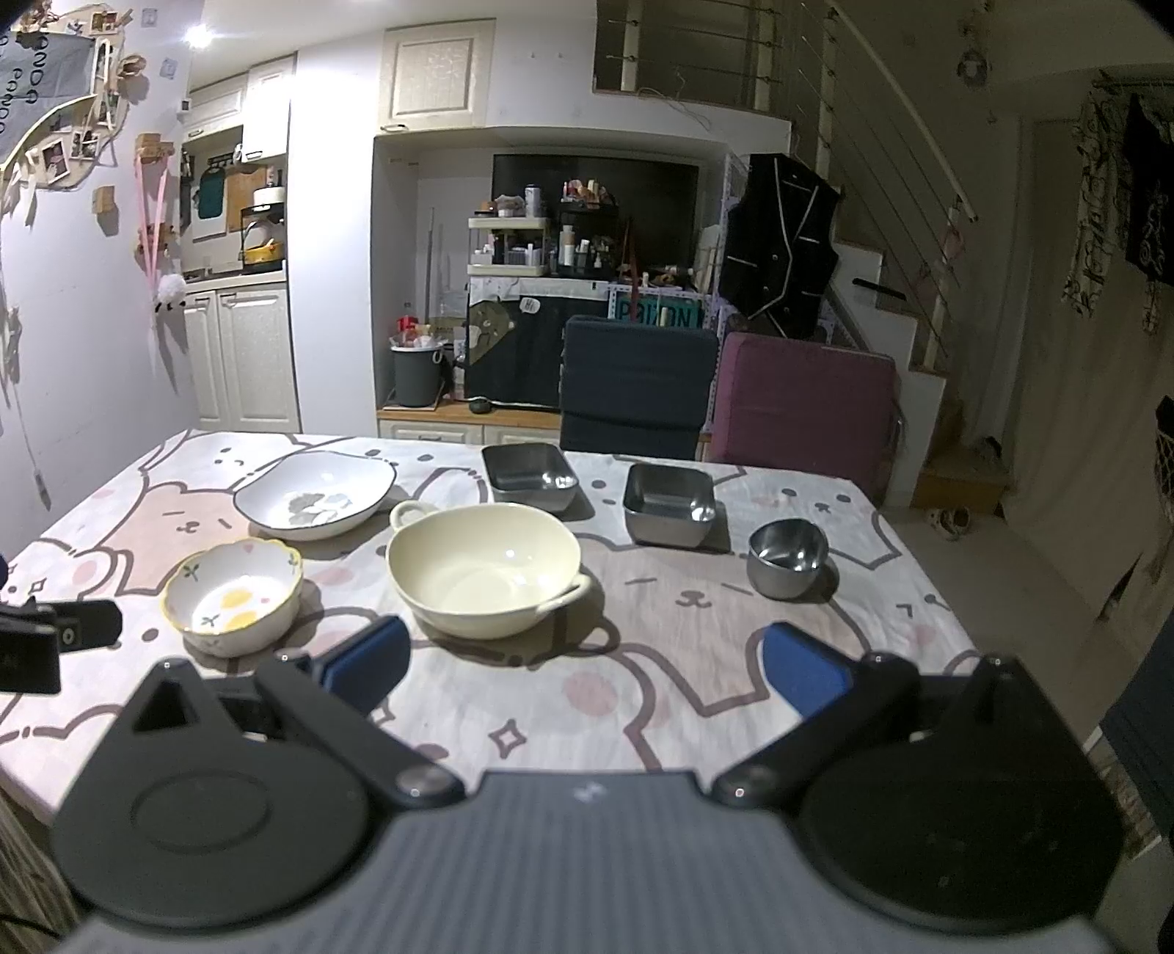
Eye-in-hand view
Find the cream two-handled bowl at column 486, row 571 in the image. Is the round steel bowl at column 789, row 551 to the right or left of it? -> Right
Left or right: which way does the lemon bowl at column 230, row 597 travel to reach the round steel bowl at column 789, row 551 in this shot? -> Right
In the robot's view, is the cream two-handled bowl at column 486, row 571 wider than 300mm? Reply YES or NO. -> NO
